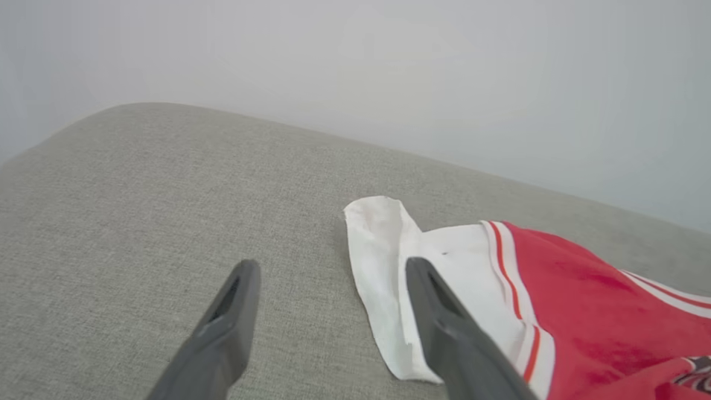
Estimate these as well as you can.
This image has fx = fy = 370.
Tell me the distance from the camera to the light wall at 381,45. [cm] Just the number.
51.0
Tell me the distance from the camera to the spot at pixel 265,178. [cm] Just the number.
31.4
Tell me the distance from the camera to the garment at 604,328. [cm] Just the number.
23.1
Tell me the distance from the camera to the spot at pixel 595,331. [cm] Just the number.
22.9
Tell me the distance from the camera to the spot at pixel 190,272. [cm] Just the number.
21.7
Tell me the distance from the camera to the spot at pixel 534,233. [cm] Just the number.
27.8
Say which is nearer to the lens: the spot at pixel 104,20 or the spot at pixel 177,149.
spot at pixel 177,149
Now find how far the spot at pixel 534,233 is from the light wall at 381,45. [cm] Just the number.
34.4
